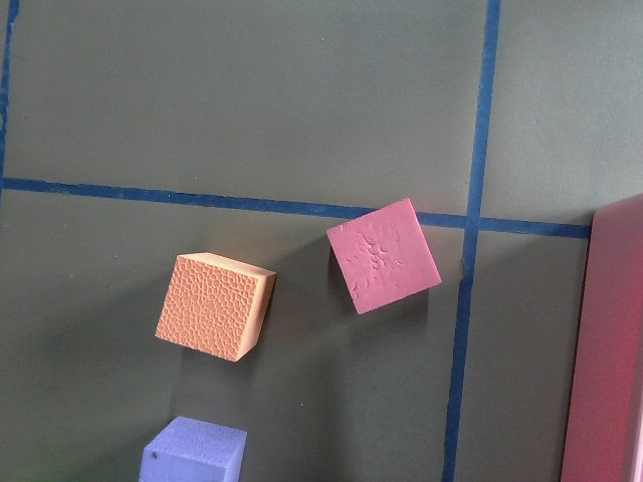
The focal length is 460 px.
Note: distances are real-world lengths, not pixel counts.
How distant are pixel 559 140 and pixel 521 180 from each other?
41 millimetres

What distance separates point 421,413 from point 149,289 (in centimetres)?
24.1

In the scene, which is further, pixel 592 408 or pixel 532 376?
pixel 532 376

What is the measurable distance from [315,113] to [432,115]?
9.2 cm

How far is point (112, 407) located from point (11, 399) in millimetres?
91

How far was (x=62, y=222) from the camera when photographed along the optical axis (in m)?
0.392

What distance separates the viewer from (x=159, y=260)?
15.12 inches

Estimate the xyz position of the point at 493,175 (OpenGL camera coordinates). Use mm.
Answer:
(132, 50, -359)

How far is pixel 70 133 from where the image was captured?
0.391 meters

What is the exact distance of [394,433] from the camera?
366mm

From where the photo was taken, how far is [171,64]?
0.383 meters

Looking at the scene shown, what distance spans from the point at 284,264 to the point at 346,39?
0.186 metres

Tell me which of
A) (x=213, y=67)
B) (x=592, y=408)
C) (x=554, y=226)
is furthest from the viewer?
(x=213, y=67)

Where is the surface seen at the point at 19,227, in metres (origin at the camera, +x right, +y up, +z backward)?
(-0.259, 0.010, -0.396)

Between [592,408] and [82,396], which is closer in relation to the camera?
[592,408]

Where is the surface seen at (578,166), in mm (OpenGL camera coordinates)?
(194, 56, -353)

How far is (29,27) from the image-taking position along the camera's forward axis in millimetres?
395

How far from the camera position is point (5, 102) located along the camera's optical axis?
0.397 meters

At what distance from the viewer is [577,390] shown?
0.343m

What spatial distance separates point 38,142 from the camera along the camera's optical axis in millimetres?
394

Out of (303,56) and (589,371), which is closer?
(589,371)

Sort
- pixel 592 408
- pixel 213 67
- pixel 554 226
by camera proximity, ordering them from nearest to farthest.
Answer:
pixel 592 408, pixel 554 226, pixel 213 67

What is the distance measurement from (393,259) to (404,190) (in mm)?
79
